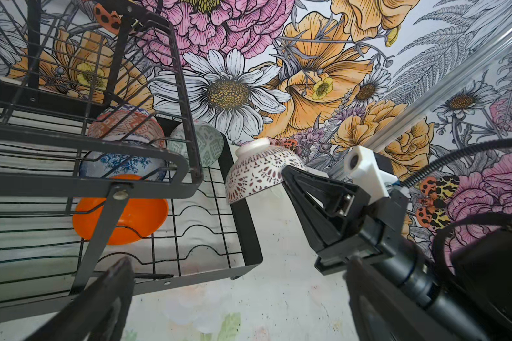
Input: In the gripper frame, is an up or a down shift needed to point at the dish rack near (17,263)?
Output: In the gripper's own frame, pointing straight at the dish rack near (17,263) requires the gripper to move down.
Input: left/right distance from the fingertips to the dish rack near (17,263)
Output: Estimate: 25.7 cm to the left.
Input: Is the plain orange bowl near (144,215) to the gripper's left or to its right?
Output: Looks like left.
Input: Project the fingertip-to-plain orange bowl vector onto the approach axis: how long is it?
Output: Around 18.5 cm forward.
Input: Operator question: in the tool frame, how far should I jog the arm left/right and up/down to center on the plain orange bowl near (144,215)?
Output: Go 14.6 cm to the left and 14.3 cm down.
